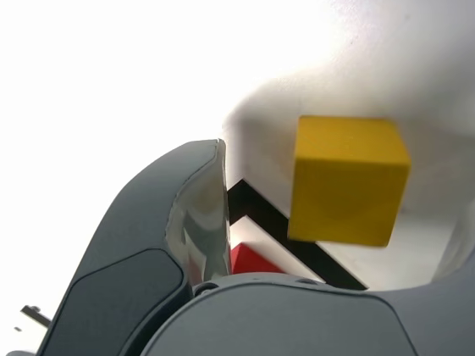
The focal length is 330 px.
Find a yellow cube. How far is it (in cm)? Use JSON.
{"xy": [352, 160], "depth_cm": 11.6}
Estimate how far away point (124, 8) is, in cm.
14.5
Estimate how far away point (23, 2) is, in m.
0.154
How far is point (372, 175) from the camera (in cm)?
11.6
